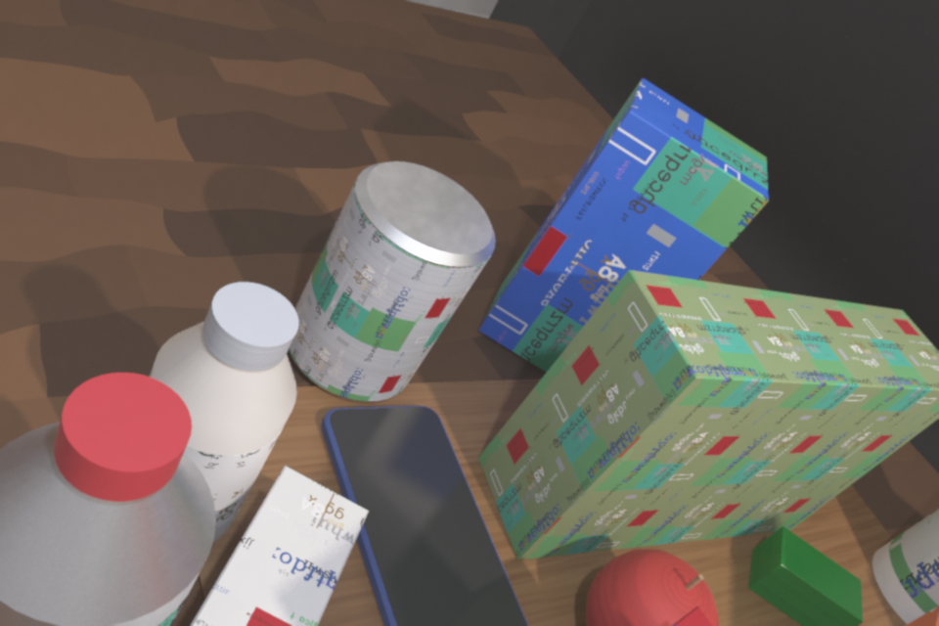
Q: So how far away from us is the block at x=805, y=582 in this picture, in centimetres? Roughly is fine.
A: 46 centimetres
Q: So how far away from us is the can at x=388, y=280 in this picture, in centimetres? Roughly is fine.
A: 37 centimetres
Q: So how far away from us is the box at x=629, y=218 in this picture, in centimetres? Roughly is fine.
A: 45 centimetres
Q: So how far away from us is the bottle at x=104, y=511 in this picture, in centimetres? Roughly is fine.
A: 20 centimetres
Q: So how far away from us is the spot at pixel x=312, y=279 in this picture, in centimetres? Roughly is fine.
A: 41 centimetres
